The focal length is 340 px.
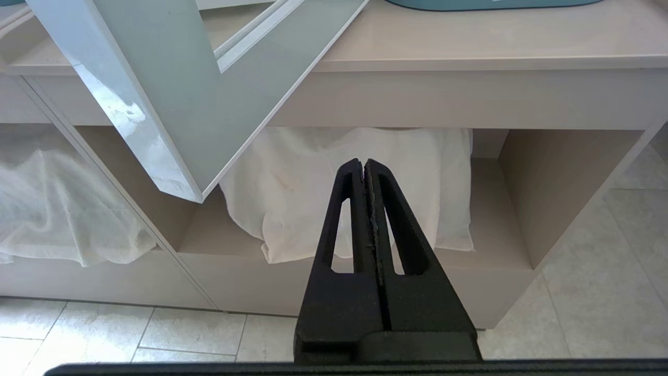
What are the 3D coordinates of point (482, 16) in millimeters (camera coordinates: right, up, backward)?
(186, 219, -429)

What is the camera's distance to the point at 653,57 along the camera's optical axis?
0.350 metres

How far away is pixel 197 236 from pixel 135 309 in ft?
1.748

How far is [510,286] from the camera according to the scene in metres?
0.795

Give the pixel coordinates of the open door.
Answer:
(156, 130)

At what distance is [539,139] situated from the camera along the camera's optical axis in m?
0.714

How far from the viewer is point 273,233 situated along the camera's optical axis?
2.515ft

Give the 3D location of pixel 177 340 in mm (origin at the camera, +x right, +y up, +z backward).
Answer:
(-504, -483, -1065)

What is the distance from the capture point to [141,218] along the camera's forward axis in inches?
27.79

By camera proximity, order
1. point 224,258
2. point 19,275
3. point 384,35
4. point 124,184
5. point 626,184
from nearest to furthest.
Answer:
point 384,35 < point 124,184 < point 224,258 < point 19,275 < point 626,184

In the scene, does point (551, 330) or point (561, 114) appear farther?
point (551, 330)

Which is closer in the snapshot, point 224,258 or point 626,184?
point 224,258

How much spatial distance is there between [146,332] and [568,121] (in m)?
1.251

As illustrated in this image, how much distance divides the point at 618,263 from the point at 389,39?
1.245 metres

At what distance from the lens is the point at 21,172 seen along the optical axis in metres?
0.775

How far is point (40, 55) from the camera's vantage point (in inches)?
17.10

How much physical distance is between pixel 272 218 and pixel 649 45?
0.661 metres

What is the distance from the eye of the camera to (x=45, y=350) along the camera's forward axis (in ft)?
3.533
